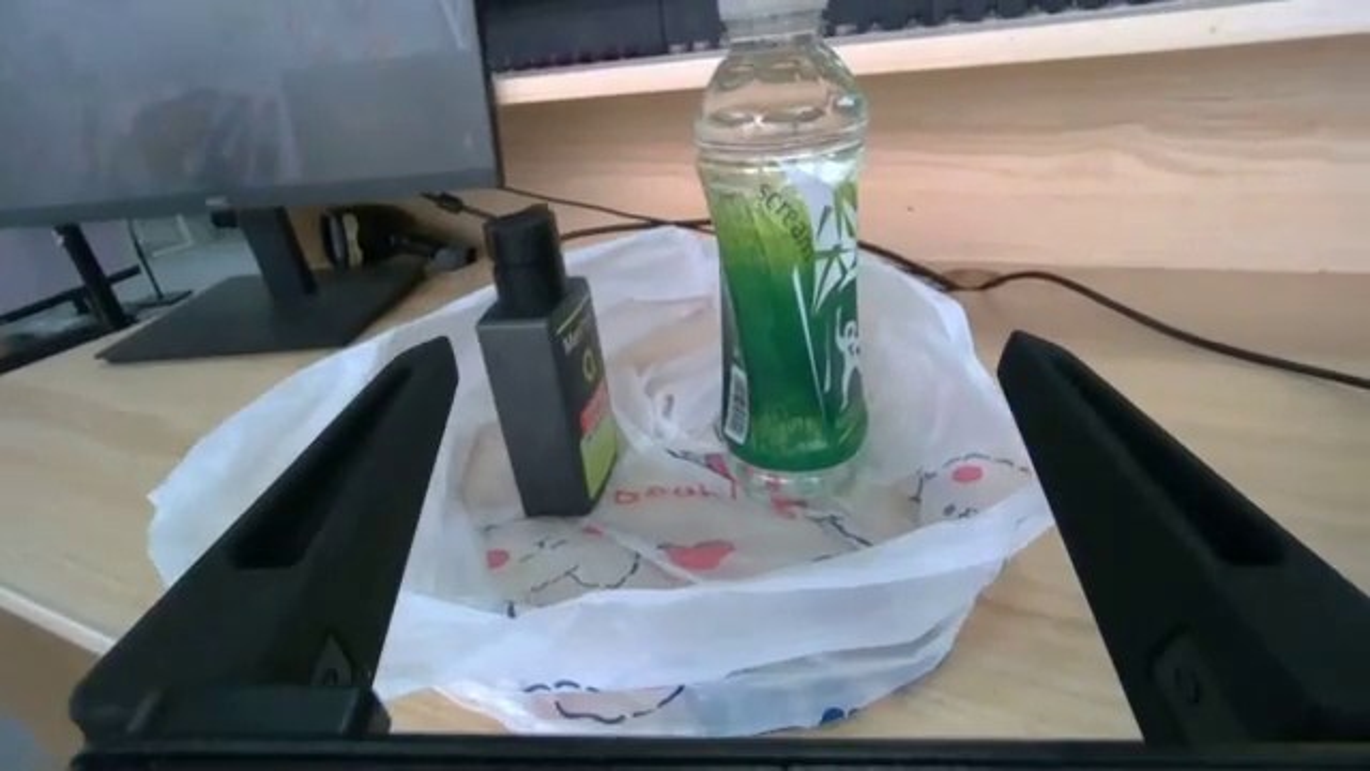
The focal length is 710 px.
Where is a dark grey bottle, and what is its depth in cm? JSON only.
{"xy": [544, 367], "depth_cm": 30.2}
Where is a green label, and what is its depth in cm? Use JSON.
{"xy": [786, 236], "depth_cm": 27.3}
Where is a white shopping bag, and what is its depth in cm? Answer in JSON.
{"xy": [255, 463], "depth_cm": 27.3}
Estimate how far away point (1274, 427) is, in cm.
33.9
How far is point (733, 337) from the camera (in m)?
0.314
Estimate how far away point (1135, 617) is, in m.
0.085
